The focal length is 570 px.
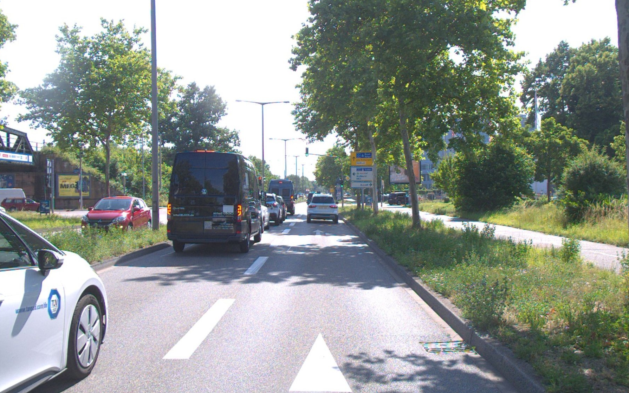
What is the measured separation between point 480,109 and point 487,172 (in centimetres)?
1827

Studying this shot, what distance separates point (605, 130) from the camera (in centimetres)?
6577

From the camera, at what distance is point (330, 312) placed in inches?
302

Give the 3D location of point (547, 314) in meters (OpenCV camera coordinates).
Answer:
(2.61, 1.25, 6.29)

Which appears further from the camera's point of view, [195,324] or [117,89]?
[117,89]

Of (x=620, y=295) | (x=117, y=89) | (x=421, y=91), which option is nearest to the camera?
(x=620, y=295)

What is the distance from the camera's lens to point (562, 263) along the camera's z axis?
35.4 feet

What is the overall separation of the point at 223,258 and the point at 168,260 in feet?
4.25

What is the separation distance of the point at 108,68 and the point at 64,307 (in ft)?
115

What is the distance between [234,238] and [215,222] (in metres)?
0.62

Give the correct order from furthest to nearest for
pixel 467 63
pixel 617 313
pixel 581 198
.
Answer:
1. pixel 581 198
2. pixel 467 63
3. pixel 617 313

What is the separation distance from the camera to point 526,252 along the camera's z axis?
13.2 meters

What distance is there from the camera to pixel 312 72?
22090 mm

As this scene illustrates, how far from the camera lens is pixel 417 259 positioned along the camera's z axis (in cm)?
1101

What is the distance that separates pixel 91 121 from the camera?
3508cm

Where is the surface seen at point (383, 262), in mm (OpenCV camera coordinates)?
(1664, 1497, 13566)

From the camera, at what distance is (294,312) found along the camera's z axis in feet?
24.9

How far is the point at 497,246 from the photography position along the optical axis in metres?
14.0

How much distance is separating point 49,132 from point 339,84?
65.1 feet

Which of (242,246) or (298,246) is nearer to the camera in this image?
(242,246)

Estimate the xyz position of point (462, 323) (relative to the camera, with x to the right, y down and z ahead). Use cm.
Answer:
(173, 142, 661)

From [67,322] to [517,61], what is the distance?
71.1ft
